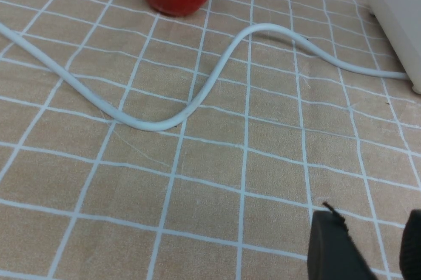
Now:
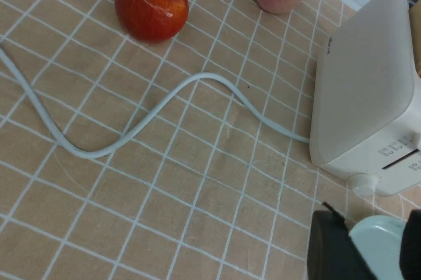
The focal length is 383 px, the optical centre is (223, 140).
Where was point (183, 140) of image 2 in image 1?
[260, 97]
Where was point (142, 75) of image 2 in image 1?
[188, 45]
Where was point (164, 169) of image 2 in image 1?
[252, 129]
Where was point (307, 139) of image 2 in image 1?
[402, 73]
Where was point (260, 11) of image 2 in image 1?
out of view
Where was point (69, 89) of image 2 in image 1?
[111, 68]
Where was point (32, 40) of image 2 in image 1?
[55, 31]
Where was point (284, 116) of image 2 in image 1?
[361, 58]
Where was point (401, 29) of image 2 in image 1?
out of view
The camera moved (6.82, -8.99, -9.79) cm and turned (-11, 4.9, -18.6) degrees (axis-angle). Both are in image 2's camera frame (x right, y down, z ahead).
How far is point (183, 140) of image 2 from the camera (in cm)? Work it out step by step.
In image 1: (260, 97)
Lens distortion: small
Corrected for the turn = (260, 97) rotated by (11, -4.9, 18.6) degrees = (253, 31)
Shift in y = 31 - 140 = -109 px
Pixels from centre = 31 - 140 = -109 px
Depth = (focal length · move down - pixels from centre · move ahead) / shift = (383 · (-8.99) - (-109) · (-9.79)) / (-109) = (-3443.17 - 1067.11) / (-109) = -4510.28 / (-109) = 41.4 cm
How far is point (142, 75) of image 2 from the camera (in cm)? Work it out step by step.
In image 1: (188, 45)
Lens distortion: small
Corrected for the turn = (188, 45) rotated by (11, -4.9, 18.6) degrees = (199, -50)
Shift in y = -50 - 75 = -125 px
Pixels from centre = -50 - 140 = -190 px
Depth = (focal length · move down - pixels from centre · move ahead) / shift = (383 · (-8.99) - (-190) · (-9.79)) / (-125) = (-3443.17 - 1860.1) / (-125) = -5303.27 / (-125) = 42.4 cm
